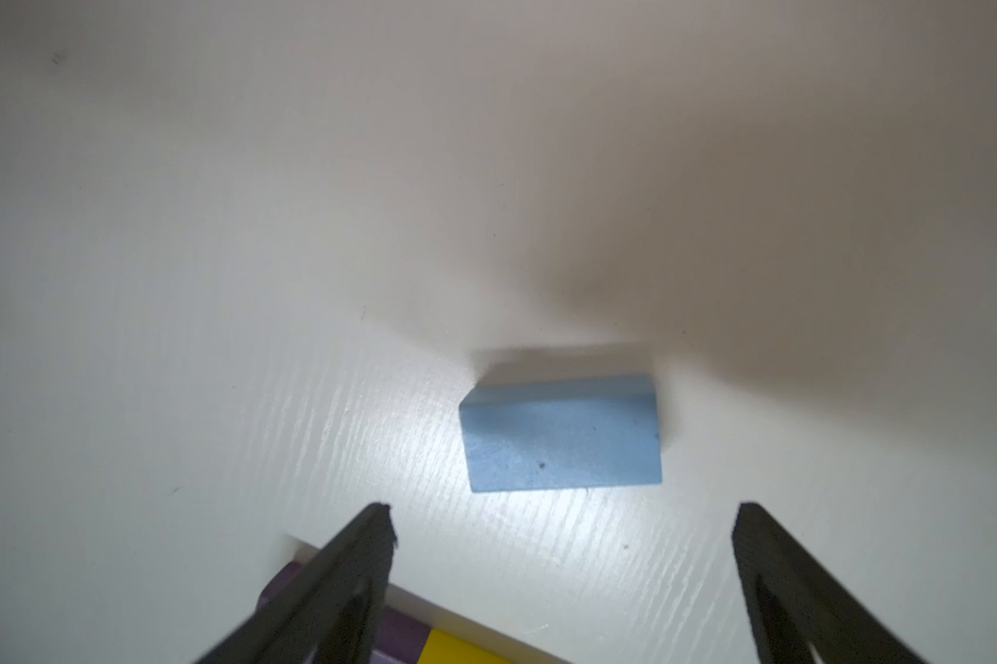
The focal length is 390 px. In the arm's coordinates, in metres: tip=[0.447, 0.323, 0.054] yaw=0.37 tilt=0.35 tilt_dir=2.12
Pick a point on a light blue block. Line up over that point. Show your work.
Light blue block: pixel (563, 437)
Spot straight below the gripper: (564, 472)
Error right in the image: about 0.000 m
Error up in the image: about 0.010 m
Image right, in the arm's axes = (cos(yaw), sin(yaw)) = (cos(0.37), sin(0.37)) = (0.932, 0.362)
Image up, in the arm's axes = (-sin(yaw), cos(yaw)) = (-0.362, 0.932)
Move = error right * image right + error up * image up = 0.000 * (0.932, 0.362) + 0.010 * (-0.362, 0.932) = (-0.004, 0.009) m
Target = tip + move = (0.447, 0.323) + (-0.004, 0.009) = (0.443, 0.332) m
Length of the move = sqrt((-0.004)^2 + 0.009^2) = 0.010 m
Lined up to begin with (within 0.02 m)? 0.010 < 0.02, so yes
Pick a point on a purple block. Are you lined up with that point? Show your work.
Purple block: pixel (408, 636)
Spot straight below the gripper: (564, 472)
Error right in the image: about -0.059 m
Error up in the image: about -0.068 m
Image right, in the arm's axes = (cos(yaw), sin(yaw)) = (cos(0.37), sin(0.37)) = (0.932, 0.362)
Image up, in the arm's axes = (-sin(yaw), cos(yaw)) = (-0.362, 0.932)
Move = error right * image right + error up * image up = -0.059 * (0.932, 0.362) + (-0.068) * (-0.362, 0.932) = (-0.030, -0.085) m
Target = tip + move = (0.447, 0.323) + (-0.030, -0.085) = (0.417, 0.238) m
Length of the move = sqrt((-0.030)^2 + (-0.085)^2) = 0.090 m
Lined up (within 0.02 m)? 0.090 >= 0.02, so no
